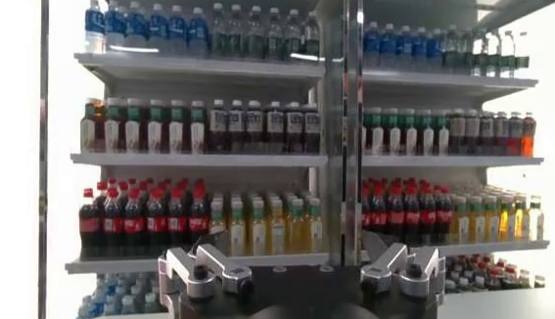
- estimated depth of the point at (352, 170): 43.2in
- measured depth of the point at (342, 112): 43.5in
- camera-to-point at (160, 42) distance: 45.8in
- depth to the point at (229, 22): 47.2in
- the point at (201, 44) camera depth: 46.8in
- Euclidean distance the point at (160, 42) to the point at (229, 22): 10.4in
